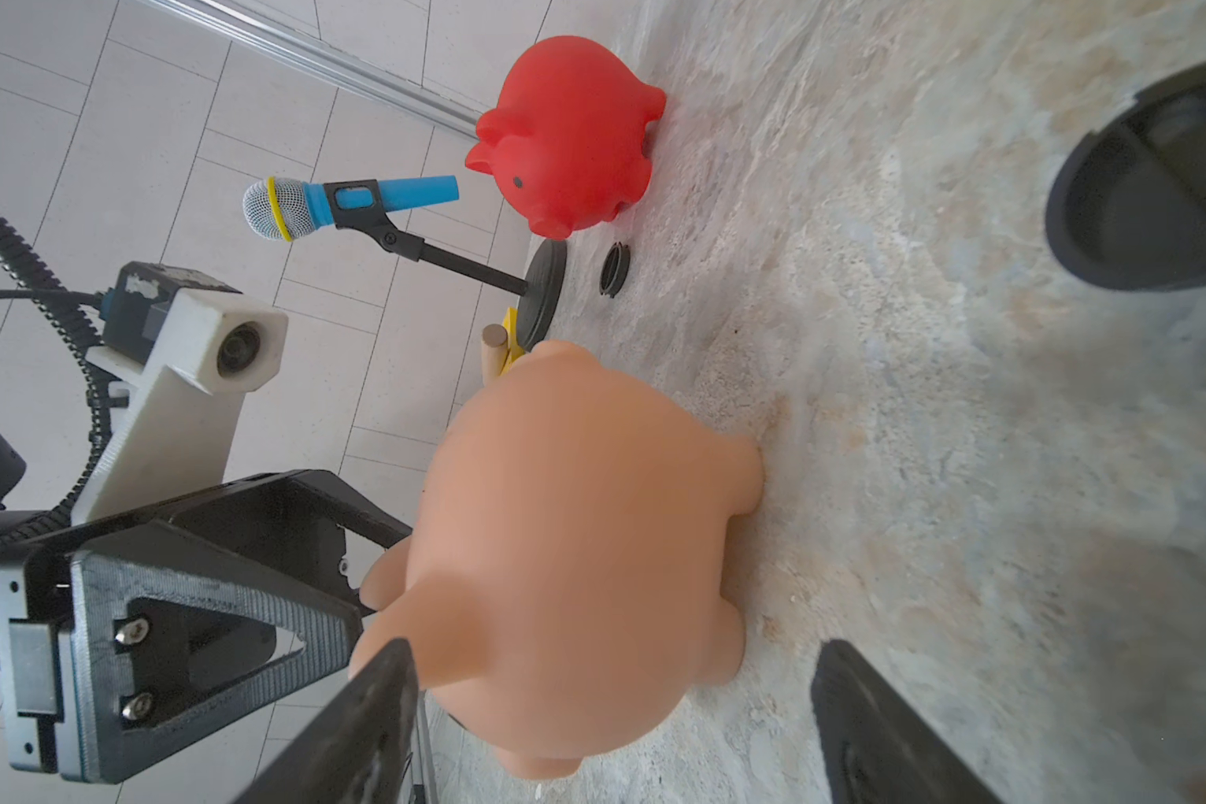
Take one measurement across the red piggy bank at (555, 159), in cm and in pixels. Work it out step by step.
Real size ≈ 11.5 cm
Opposite edges: (517, 211), (625, 66)
Apparent size = sqrt((625 - 517)^2 + (211 - 66)^2) = 181 px
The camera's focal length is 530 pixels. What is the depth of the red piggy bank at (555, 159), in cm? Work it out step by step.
Distance = focal length * real size / apparent size = 530 * 11.5 / 181 = 33.7 cm
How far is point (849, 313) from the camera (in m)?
0.163
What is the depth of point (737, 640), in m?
0.167
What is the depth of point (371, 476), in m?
0.747
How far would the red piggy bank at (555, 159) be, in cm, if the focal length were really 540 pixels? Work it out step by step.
Distance = focal length * real size / apparent size = 540 * 11.5 / 181 = 34.3 cm
